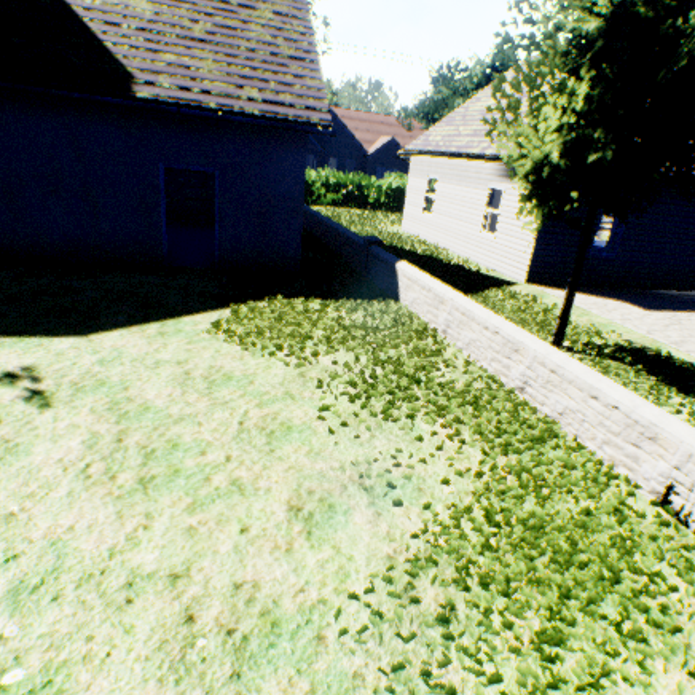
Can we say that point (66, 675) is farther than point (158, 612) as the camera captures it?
No

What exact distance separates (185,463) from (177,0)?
1240 cm

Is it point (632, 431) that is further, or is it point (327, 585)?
point (632, 431)

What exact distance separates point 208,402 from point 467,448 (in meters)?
3.10

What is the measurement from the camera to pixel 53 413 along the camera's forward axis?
5.57 metres

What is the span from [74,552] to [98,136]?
9.95 m

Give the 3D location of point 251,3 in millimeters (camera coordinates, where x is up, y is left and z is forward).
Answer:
(8557, 2366, 13591)

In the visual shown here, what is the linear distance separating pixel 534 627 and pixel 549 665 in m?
0.29

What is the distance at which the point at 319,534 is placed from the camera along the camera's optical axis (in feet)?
13.5

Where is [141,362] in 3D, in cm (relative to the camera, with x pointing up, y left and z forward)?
(-24, 276, 705)

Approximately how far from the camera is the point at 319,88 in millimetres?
12604

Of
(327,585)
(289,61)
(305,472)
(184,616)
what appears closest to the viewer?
(184,616)

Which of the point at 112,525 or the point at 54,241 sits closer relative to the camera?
the point at 112,525

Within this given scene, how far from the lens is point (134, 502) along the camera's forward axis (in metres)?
4.31

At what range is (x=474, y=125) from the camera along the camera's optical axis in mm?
20139

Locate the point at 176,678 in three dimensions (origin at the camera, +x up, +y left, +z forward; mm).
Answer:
(-1920, 983, 2877)

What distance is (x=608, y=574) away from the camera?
3.84 metres

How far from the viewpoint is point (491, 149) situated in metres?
16.9

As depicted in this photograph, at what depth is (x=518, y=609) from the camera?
3444 millimetres

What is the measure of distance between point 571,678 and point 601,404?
3.35 metres

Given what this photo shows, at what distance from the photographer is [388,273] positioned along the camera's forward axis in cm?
1213

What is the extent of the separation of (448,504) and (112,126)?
10.6 metres

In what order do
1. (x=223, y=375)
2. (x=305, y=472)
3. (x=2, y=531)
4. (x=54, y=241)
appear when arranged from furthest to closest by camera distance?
(x=54, y=241)
(x=223, y=375)
(x=305, y=472)
(x=2, y=531)
